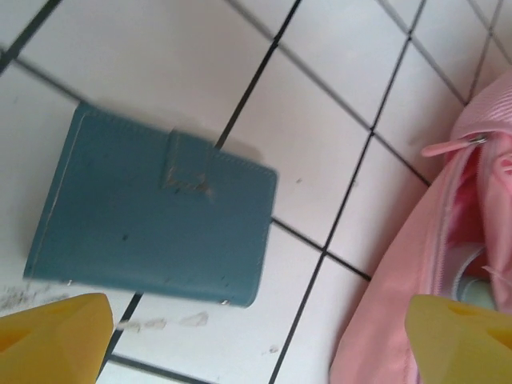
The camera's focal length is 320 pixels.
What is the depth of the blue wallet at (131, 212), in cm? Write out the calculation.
True span ≈ 10.2 cm
Edge pixels: (49, 189), (264, 251)
Span in pixels = √((264 - 49)² + (251 - 189)²) = 224 px
Depth = focal length · true span / span in pixels = 320 · 10.2 / 224 = 14.6 cm
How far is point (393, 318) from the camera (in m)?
0.200
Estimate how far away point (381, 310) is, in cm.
20.6
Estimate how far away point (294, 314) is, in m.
0.202
